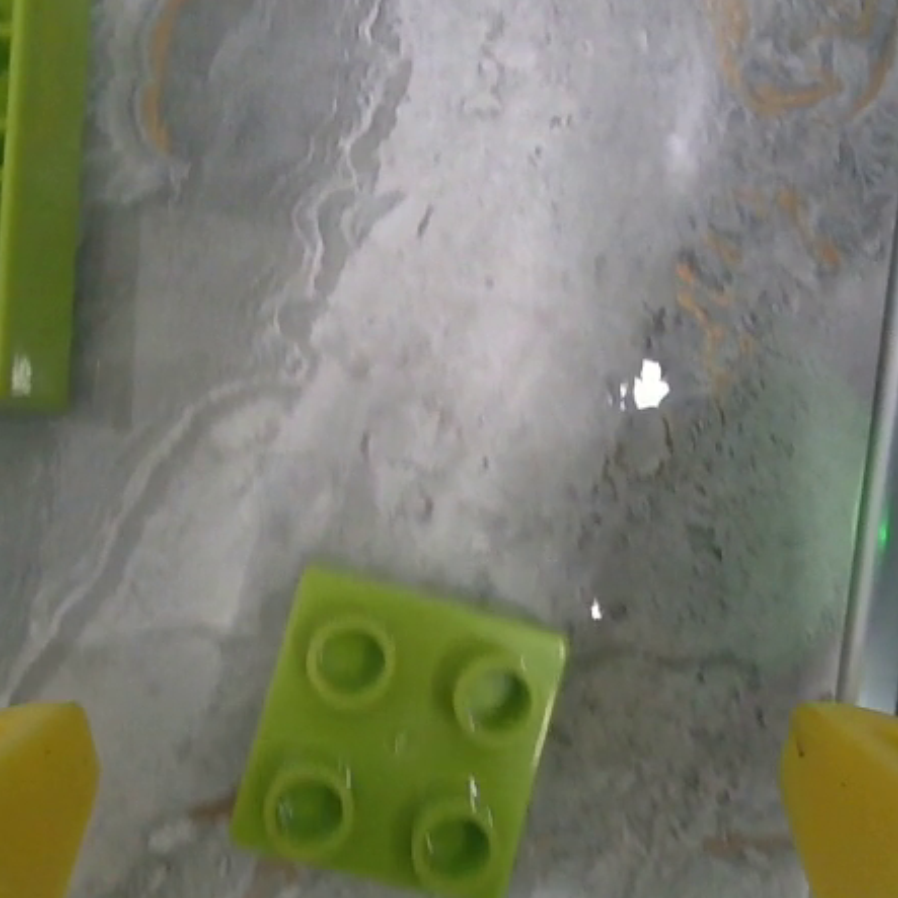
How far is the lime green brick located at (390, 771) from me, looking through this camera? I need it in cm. 9 cm
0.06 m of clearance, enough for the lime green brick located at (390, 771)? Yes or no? yes
